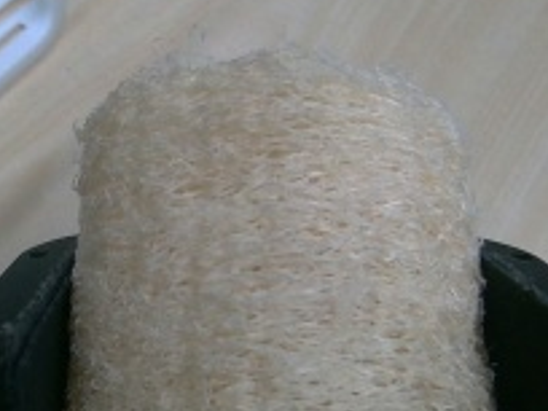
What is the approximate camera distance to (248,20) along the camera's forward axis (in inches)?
7.78

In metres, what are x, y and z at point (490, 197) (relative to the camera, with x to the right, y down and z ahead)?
(0.063, -0.002, 0.179)

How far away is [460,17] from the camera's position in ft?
0.695

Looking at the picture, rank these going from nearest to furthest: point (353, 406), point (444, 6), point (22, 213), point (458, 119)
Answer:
1. point (353, 406)
2. point (22, 213)
3. point (458, 119)
4. point (444, 6)

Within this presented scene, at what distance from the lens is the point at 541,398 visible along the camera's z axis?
74mm

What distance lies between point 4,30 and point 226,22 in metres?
0.071

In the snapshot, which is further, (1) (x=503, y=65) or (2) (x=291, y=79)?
(1) (x=503, y=65)

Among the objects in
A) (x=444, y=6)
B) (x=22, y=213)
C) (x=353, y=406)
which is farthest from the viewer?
(x=444, y=6)

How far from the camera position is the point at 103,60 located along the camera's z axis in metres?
0.182

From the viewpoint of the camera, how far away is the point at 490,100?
196mm

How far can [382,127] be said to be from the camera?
0.065 m

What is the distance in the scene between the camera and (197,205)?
6.0 centimetres

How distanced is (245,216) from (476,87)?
159mm

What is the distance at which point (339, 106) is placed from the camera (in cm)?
6.4

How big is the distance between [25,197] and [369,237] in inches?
4.91

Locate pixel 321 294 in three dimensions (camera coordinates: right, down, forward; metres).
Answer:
(0.004, 0.009, 0.057)

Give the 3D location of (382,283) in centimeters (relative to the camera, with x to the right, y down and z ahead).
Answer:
(1.1, 0.8, 6.0)

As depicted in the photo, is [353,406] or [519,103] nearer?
[353,406]

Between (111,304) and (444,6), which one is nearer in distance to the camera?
(111,304)

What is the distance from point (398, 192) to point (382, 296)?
12 mm

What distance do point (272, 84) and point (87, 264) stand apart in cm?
2.9

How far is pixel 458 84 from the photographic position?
7.78 inches
